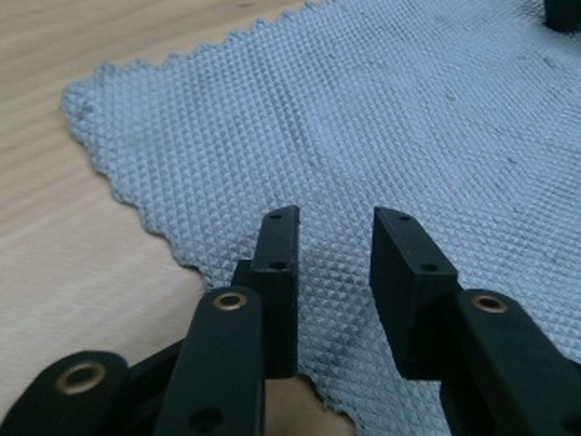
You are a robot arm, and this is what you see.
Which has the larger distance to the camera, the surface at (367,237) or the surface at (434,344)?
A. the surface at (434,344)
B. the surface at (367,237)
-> B.
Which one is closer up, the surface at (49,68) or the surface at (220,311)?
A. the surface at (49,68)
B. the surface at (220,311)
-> B.
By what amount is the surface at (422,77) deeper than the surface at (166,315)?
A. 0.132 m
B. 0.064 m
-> B.
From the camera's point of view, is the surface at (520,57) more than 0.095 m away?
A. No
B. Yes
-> B.
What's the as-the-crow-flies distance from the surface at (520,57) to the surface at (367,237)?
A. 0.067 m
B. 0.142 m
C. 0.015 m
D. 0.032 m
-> B.
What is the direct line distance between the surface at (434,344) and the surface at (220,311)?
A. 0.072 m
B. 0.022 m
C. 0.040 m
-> C.
